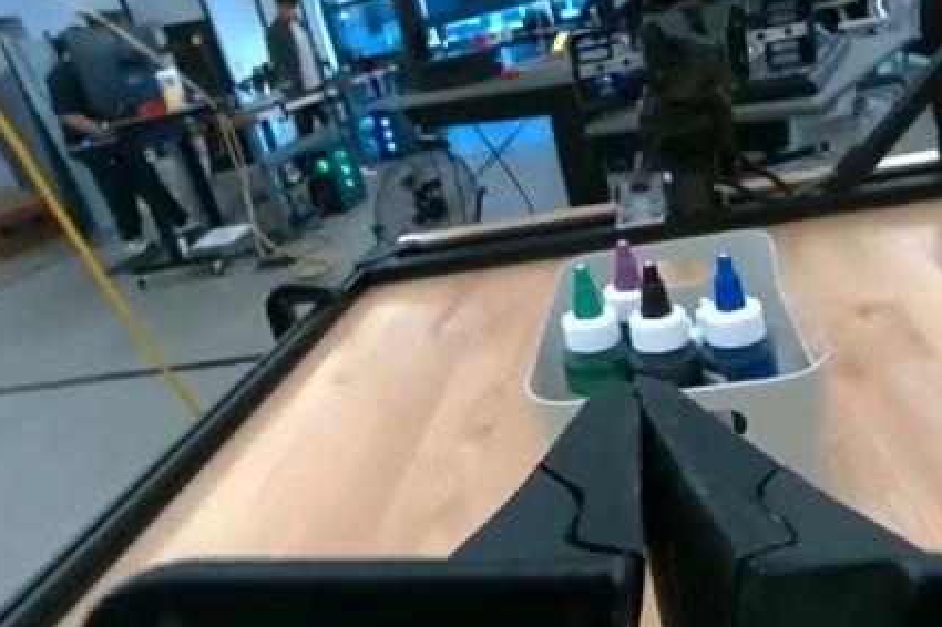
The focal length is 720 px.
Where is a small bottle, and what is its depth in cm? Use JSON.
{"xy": [739, 346], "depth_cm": 32.9}
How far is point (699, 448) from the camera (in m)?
0.080
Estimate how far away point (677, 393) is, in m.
0.099
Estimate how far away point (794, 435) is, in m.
0.318
